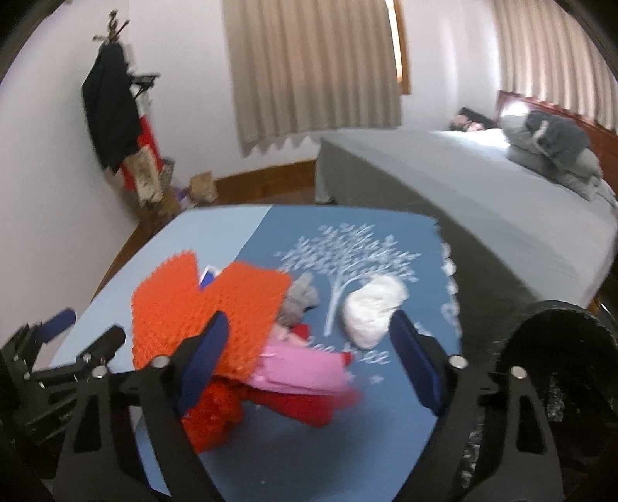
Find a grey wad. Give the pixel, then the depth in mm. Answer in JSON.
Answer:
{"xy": [301, 299], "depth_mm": 238}

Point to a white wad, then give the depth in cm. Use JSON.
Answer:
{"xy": [375, 309], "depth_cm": 22.4}

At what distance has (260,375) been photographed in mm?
152

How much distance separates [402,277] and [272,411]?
22.6 cm

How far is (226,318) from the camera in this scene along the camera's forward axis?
0.113m

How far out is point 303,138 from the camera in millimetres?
1955

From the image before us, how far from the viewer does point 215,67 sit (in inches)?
55.08

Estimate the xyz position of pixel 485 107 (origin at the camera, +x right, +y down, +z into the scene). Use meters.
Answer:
(1.997, -1.670, 1.748)

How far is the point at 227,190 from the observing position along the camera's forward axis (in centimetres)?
206.2

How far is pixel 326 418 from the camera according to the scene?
0.161m

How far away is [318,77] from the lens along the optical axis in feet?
5.250

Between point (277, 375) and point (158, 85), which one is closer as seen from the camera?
point (277, 375)

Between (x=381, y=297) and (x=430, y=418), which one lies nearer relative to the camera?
(x=430, y=418)

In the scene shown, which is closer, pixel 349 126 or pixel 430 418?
pixel 430 418

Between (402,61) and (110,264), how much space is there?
2.970 metres

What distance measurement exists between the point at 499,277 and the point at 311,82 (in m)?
1.981

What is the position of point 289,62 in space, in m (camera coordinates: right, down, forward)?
(-0.174, -1.572, 1.470)

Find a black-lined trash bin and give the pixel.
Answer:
(560,371)

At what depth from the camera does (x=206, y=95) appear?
1.529 m

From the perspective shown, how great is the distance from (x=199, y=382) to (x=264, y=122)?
2.045m
